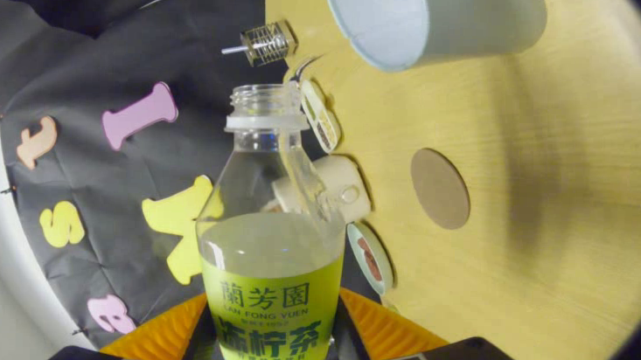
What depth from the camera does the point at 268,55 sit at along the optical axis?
51.6 centimetres

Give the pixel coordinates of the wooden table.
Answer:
(583, 208)

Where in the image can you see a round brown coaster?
(441,189)

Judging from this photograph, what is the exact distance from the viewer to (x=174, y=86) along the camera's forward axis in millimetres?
743

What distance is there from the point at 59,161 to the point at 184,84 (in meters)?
0.619

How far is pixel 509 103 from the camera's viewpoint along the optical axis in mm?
147

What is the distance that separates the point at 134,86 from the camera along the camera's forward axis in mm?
724

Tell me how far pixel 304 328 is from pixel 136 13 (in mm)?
1141

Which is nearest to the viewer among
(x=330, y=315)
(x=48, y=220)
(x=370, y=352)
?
(x=370, y=352)

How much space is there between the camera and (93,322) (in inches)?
30.97

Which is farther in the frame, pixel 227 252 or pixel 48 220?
pixel 48 220

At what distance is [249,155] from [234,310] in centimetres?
6.7

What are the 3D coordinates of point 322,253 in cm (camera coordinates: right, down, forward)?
(0.1, 3.0, 9.7)

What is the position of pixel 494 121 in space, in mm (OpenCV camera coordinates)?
(126, -46, 168)

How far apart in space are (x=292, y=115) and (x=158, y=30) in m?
0.967

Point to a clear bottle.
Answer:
(272, 268)

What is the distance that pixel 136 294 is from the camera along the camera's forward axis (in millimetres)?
813

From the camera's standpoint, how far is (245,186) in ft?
0.318

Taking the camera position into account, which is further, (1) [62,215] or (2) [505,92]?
(1) [62,215]

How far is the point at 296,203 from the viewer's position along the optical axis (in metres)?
0.098

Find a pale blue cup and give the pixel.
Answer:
(438, 3)
